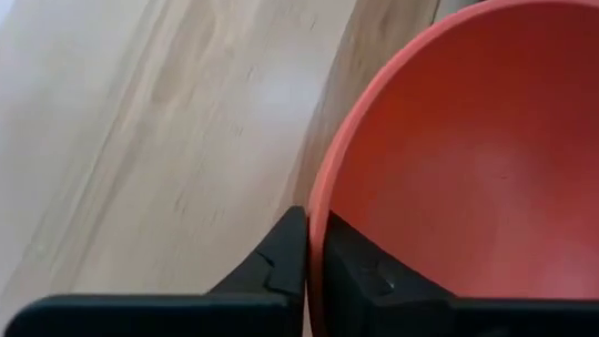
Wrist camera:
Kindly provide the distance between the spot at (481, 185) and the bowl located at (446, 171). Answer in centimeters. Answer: Roughly 1.6 cm.
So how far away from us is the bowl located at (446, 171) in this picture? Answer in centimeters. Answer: Roughly 13.2 cm.
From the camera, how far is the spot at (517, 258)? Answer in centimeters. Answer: Roughly 13.8 cm.
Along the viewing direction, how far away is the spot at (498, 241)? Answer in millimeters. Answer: Roughly 138 mm.
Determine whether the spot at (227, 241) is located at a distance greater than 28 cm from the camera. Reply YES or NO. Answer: NO.
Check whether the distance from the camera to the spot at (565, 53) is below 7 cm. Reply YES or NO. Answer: NO.
